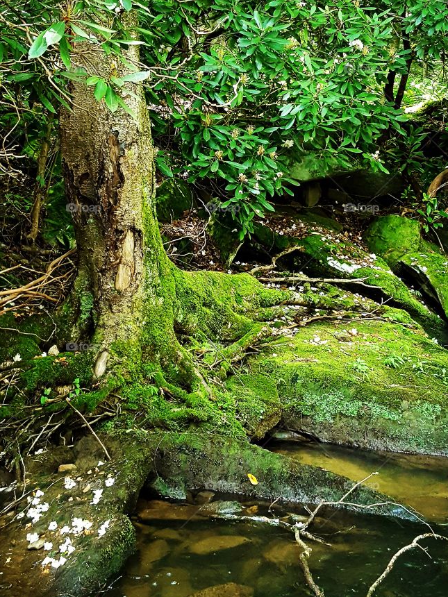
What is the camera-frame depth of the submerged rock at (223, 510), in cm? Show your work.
Opposite edges: (198, 509), (242, 508)
True span across the line of sight ≈ 33.0 cm
Span in the image = √((242 − 198)² + (509 − 508)²) = 44 px
Focal length ≈ 590 px
Distance = focal length × true span / span in the image = 590 × 33.0 / 44 = 442.5 cm
